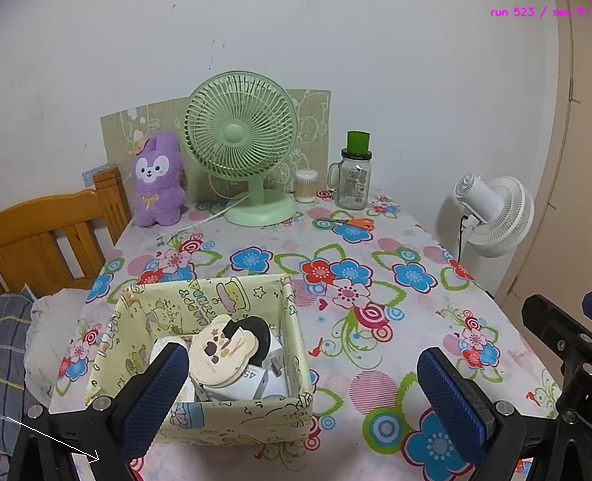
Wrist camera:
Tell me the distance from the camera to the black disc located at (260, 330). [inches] About 10.6 inches.
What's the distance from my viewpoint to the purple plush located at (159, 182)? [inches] About 22.2 inches.
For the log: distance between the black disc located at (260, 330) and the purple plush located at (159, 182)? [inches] About 18.2 inches.
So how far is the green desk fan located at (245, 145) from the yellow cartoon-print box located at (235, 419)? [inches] About 16.6 inches.
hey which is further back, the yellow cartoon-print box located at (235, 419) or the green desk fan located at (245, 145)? The green desk fan.
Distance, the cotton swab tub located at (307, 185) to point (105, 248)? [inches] About 24.5 inches.
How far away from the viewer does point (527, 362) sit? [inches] About 10.6 inches.
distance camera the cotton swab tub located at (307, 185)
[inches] About 26.7 inches.
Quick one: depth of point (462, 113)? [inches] About 28.1 inches.
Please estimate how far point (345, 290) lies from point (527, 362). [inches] About 12.6 inches.
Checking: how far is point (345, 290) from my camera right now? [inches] About 16.5 inches.
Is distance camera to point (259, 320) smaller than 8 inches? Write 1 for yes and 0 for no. 0
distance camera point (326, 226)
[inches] About 23.1 inches.
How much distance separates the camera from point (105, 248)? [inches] About 27.3 inches.
